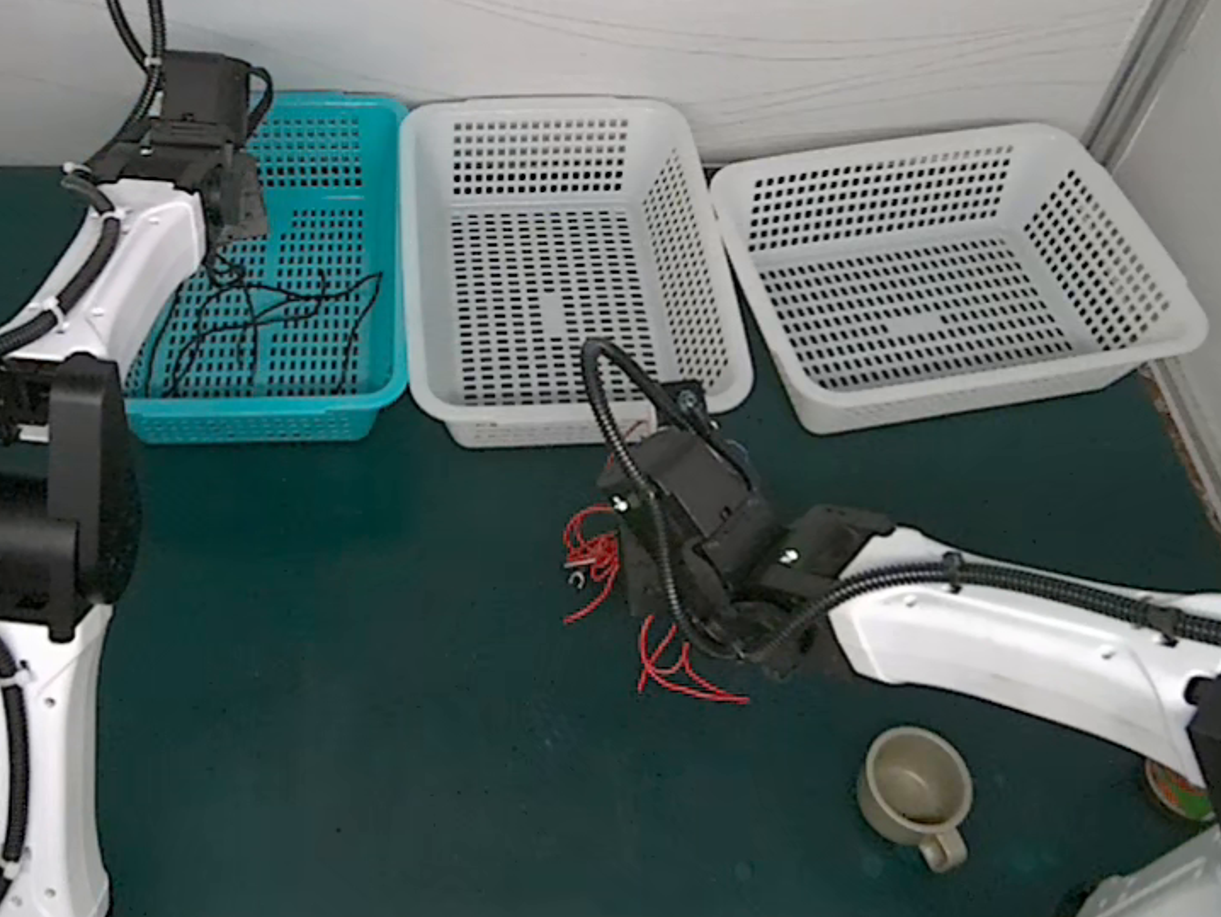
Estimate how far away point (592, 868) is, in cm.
82.6
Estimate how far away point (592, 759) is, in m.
0.879
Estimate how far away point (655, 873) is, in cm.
82.9
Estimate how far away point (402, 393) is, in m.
0.945
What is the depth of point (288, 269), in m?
1.162
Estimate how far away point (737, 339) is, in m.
0.989
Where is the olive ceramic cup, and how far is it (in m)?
(915, 785), 0.855 m
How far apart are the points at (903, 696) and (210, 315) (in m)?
0.639
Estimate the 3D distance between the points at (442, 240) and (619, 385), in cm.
43.9
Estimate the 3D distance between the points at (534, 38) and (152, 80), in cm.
46.0
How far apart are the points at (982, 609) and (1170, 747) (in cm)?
9.5
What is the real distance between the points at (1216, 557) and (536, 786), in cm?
57.5
